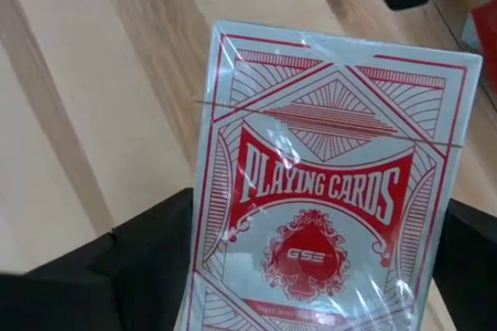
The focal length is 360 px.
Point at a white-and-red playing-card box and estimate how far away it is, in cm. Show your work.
Location: (335, 114)
Edges: (197, 178), (443, 211)
Size in the image = √((443 − 197)² + (211 − 178)²) = 248 px
Actual size ≈ 6.3 cm
Distance from the camera = focal length × actual size ÷ size in the image = 360 × 6.3 ÷ 248 = 9.1 cm
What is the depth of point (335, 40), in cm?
8.7
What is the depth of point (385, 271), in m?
0.09
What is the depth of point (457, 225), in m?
0.08
